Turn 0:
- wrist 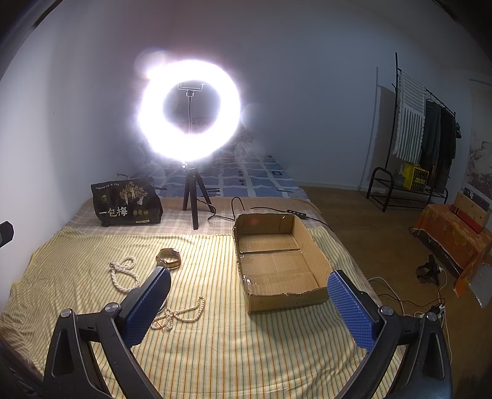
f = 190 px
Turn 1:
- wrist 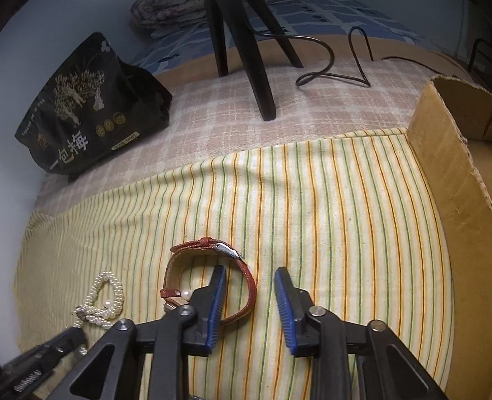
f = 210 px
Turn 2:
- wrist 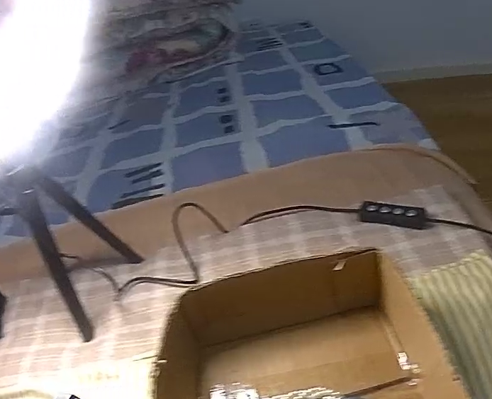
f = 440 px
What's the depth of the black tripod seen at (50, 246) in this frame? 39.0 cm
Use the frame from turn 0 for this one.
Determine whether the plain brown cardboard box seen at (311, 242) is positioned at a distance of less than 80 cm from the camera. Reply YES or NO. YES
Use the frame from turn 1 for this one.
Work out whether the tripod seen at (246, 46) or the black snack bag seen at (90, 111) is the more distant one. the black snack bag
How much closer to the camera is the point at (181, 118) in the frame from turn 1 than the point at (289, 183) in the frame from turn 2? 31.0 cm
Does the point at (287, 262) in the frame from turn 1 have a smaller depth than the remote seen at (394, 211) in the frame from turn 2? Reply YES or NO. YES
